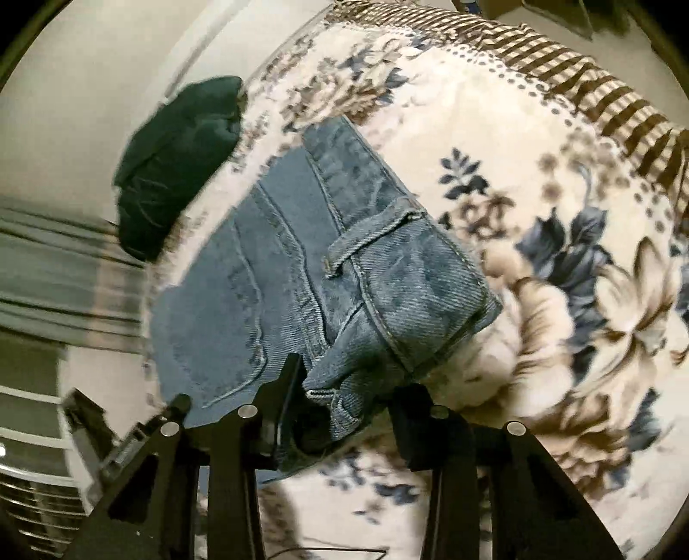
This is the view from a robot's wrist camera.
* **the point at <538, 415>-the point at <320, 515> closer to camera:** the point at <538, 415>
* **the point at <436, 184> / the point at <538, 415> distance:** 220 mm
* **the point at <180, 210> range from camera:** 755 mm
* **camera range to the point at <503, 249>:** 181 mm
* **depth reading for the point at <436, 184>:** 229 mm
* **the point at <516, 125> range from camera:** 175 mm
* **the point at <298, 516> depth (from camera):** 253 mm
